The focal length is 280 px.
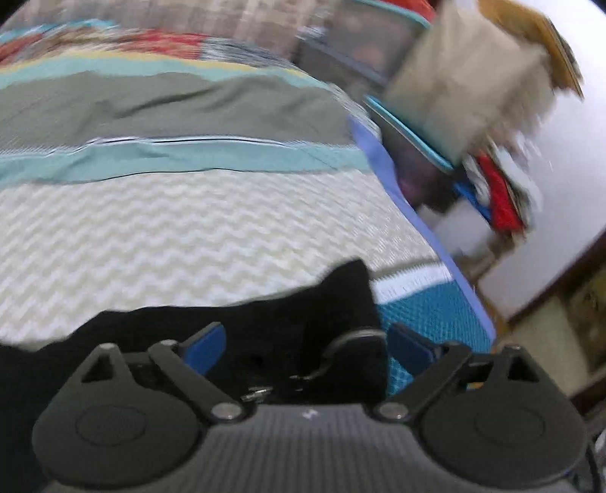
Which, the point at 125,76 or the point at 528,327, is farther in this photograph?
the point at 528,327

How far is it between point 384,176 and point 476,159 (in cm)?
25.3

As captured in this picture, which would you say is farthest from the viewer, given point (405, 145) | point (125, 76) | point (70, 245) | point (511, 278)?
point (511, 278)

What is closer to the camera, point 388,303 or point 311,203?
point 388,303

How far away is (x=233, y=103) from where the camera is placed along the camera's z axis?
52.4cm

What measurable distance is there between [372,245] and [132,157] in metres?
0.459

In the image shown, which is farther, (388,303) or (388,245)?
(388,245)

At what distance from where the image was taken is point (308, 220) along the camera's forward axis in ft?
1.549

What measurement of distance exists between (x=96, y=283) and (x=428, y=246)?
61.3cm

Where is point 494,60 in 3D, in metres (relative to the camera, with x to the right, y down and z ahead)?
(0.469, -0.511, 0.463)

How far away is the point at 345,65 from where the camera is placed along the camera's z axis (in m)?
0.844

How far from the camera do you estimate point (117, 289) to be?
0.863 ft

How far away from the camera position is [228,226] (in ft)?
1.288

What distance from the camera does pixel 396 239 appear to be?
1.803 feet

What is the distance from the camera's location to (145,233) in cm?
32.6

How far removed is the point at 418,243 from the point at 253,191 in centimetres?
35.8

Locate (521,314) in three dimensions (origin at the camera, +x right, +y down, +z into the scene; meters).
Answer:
(1.307, 0.331, 1.364)

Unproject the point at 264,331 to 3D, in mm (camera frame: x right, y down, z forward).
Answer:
(-48, 74, 290)

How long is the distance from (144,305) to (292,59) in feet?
4.179

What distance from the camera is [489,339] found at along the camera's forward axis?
486mm

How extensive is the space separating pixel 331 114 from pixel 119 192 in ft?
1.779

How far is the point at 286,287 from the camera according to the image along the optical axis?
0.361 meters

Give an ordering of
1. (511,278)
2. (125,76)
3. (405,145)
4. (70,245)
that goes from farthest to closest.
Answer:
1. (511,278)
2. (405,145)
3. (125,76)
4. (70,245)
